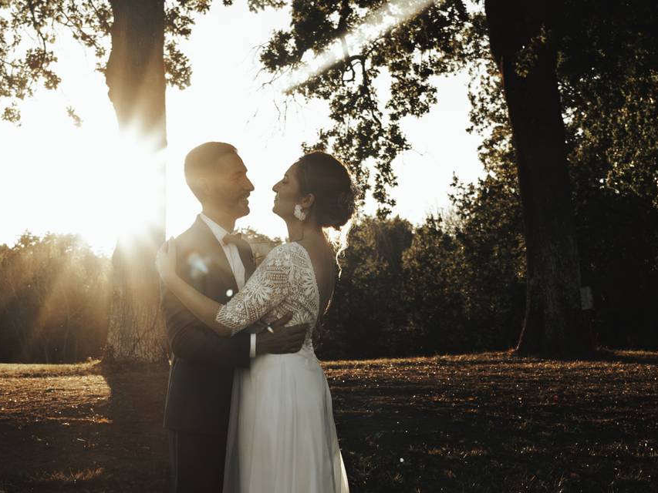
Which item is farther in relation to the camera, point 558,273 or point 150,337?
point 558,273

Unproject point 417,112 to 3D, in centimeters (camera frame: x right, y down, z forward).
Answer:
(281, -424, 2280)

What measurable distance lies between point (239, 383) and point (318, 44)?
17.5 m

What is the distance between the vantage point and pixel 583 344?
60.1 feet

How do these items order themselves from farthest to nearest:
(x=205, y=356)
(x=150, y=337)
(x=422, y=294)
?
1. (x=422, y=294)
2. (x=150, y=337)
3. (x=205, y=356)

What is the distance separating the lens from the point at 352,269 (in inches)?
2285

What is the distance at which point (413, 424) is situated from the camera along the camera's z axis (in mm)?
8835

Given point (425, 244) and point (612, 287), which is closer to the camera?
point (612, 287)

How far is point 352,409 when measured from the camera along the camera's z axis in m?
9.76

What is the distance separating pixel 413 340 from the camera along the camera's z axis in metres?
54.9

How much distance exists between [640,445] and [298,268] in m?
5.90

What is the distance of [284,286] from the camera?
392 centimetres

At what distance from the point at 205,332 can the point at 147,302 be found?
36.2 feet

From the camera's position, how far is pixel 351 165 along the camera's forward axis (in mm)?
21859

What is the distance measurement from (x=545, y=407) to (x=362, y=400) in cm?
259

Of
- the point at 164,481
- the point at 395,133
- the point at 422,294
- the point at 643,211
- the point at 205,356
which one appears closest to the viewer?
the point at 205,356

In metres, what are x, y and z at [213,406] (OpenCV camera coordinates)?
(-0.63, 0.88, 3.94)

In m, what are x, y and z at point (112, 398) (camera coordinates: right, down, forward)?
(-3.05, 2.14, 10.14)

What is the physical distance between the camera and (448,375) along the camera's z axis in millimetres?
14038

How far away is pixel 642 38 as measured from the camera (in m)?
17.5

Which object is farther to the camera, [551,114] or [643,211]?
[643,211]

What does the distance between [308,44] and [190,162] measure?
16.8 metres

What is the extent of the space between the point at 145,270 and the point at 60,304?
49.0 meters
